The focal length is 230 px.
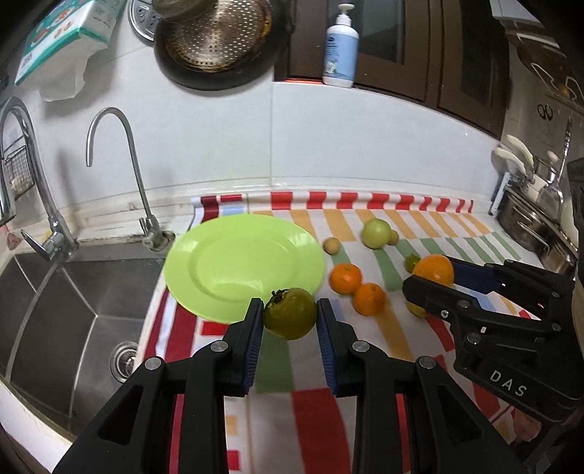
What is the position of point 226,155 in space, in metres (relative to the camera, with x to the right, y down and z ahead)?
(-0.115, -0.168, 0.374)

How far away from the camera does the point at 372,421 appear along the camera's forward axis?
4.1 cm

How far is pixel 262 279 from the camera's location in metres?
0.285

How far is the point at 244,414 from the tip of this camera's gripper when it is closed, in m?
0.125

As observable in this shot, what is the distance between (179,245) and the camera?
30.2cm

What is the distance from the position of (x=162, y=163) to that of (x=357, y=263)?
0.392 metres

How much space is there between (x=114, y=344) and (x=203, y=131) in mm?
364

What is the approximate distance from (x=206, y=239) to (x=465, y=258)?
47.5 cm

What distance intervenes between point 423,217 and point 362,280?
11.17 inches

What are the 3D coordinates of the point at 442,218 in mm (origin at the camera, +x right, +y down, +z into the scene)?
(375, -71, 452)

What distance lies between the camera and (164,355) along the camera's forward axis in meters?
0.193

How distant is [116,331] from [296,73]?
1.746ft

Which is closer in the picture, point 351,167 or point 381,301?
point 381,301

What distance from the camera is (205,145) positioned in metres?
0.355

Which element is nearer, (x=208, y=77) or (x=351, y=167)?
(x=208, y=77)

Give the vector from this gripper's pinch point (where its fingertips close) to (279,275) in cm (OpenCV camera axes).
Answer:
(-1.3, 0.1, 16.0)

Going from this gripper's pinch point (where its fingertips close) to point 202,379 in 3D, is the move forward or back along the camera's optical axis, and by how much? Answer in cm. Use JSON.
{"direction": "back", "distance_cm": 7.4}

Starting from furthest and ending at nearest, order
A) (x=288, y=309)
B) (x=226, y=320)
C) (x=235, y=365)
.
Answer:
(x=226, y=320)
(x=288, y=309)
(x=235, y=365)

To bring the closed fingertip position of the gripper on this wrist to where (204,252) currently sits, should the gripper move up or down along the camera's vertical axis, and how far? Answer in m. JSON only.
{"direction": "up", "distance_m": 0.029}

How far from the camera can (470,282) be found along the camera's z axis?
0.121 metres

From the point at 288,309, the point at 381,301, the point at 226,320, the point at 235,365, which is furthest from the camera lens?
the point at 381,301

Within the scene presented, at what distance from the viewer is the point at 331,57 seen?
0.285 metres

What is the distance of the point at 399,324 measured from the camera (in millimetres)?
239

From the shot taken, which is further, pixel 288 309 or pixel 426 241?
pixel 426 241

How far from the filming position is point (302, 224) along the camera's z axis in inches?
15.65

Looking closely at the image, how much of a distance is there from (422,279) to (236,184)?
1.227 ft

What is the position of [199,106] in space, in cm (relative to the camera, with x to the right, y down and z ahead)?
(-15.5, -24.3, 30.6)
